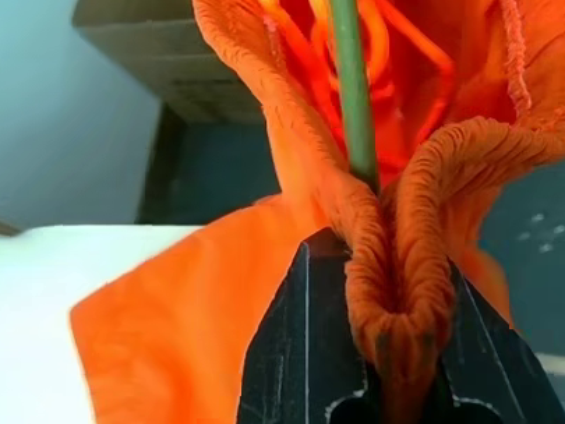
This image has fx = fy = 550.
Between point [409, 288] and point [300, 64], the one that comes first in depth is point [409, 288].
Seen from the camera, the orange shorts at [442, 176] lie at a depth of 0.072 m.
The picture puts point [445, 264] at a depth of 0.066 m.
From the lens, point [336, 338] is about 0.063 m away.
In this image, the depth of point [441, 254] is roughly 0.066 m.
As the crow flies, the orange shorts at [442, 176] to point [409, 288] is 0.016 m.
